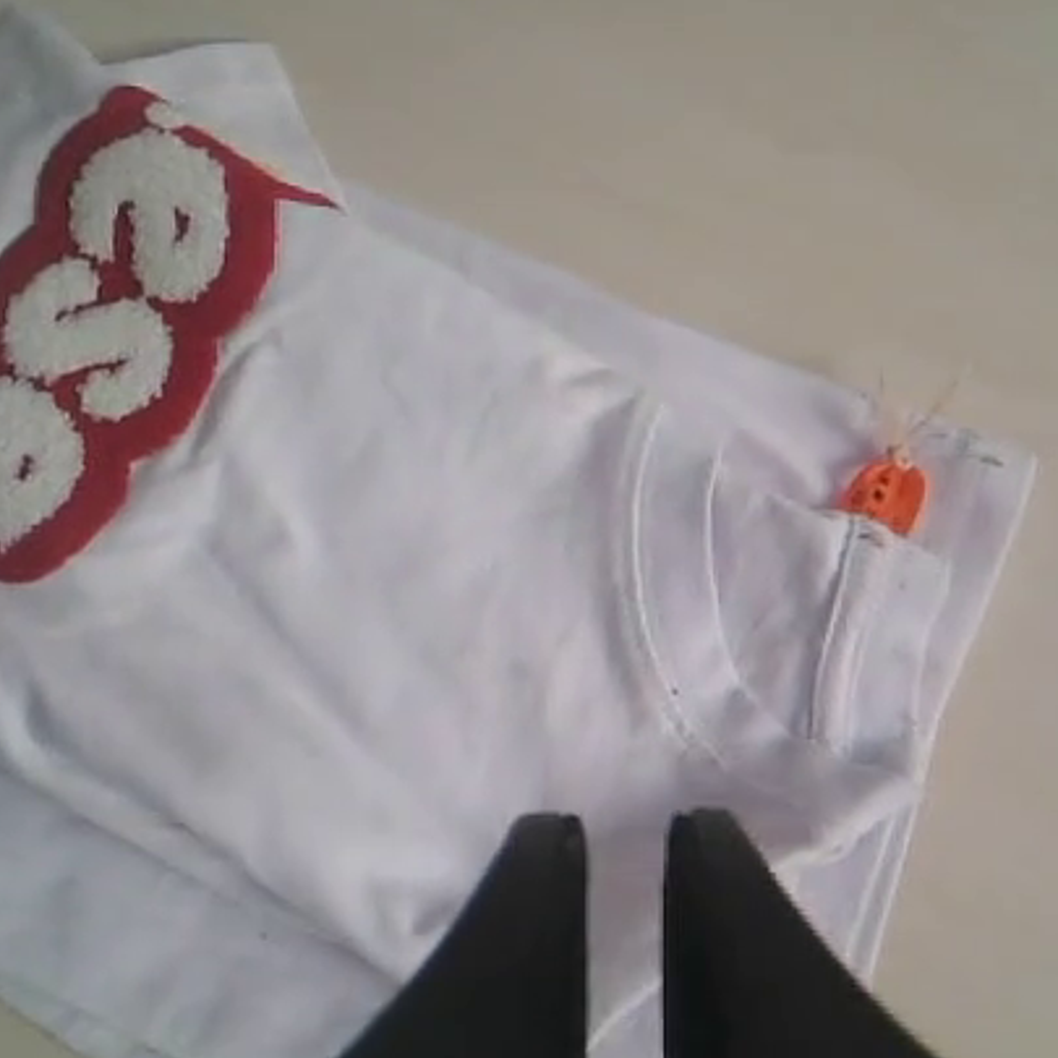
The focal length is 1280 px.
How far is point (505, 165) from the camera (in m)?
0.392
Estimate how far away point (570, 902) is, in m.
0.098
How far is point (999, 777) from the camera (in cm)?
32.7
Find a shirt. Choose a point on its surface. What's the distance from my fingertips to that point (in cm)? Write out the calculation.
Where the fingertips would meet: pixel (633, 914), depth ≈ 12.0 cm
Shirt: pixel (442, 576), depth ≈ 32.0 cm
Ahead = object depth − fingertip depth = 32.0 − 12.0 = 20.0 cm
Right of the fingertips ≈ -4.5 cm
Down from the fingertips ≈ -2.8 cm
Distance = √(ahead² + right² + down²) = √(20.0² + (-4.5)² + (-2.8)²) = 20.7 cm
